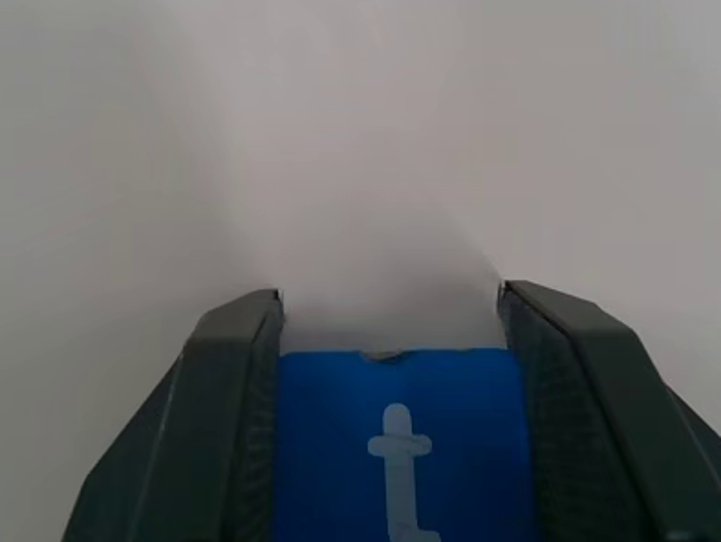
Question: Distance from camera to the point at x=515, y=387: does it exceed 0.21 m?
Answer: No.

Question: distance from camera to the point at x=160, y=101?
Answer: 0.115 m.

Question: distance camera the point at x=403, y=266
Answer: It's about 0.111 m away.

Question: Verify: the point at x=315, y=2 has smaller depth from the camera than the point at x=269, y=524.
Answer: No.

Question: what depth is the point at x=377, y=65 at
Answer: Approximately 0.120 m.

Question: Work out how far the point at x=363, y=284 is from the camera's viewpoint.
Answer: 0.110 m from the camera.

